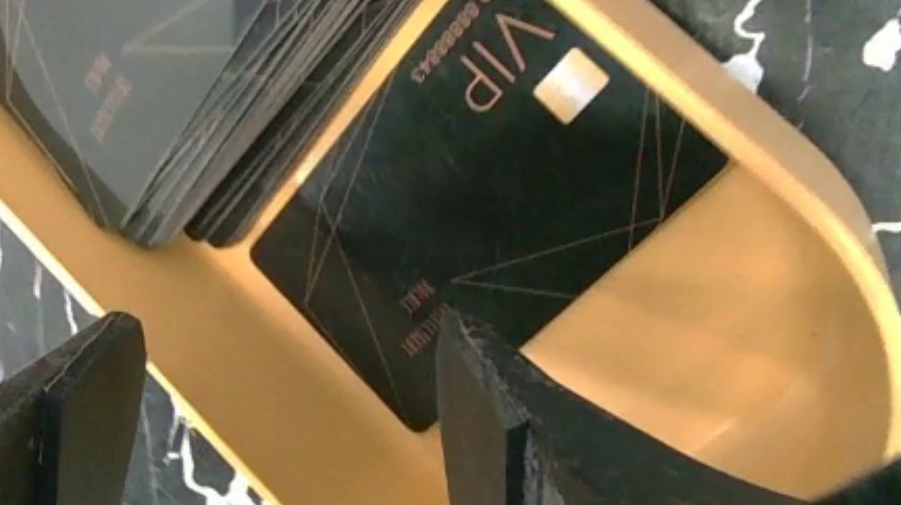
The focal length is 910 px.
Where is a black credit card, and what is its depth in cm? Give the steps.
Pixel: (515, 165)
Edge pixels: (361, 112), (574, 297)
Size in the image = √((574 − 361)² + (297 − 112)²) = 282 px
Real size ≈ 5.3 cm
Distance from the camera = focal length × real size ÷ size in the image = 910 × 5.3 ÷ 282 = 17.1 cm
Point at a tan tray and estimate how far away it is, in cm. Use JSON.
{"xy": [729, 341], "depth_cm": 15.7}
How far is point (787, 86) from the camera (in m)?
0.145
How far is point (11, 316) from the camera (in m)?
0.251
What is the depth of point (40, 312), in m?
0.245
